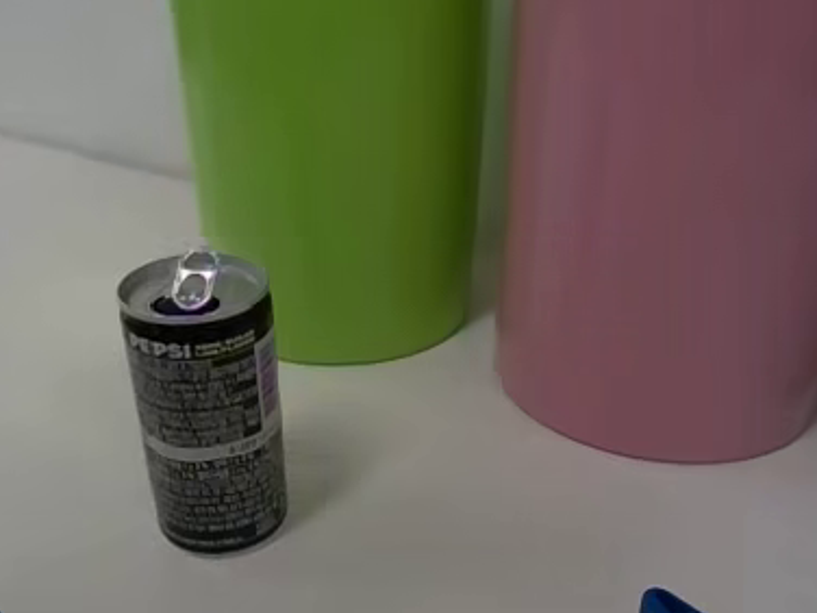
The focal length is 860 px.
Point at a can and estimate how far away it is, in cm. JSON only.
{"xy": [200, 348], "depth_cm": 27.5}
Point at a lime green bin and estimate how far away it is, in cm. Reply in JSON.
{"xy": [335, 68], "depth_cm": 36.0}
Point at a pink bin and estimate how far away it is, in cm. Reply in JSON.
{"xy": [679, 170], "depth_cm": 29.9}
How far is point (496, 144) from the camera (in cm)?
47.2
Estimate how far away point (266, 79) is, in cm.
36.7
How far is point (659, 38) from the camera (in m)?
0.281
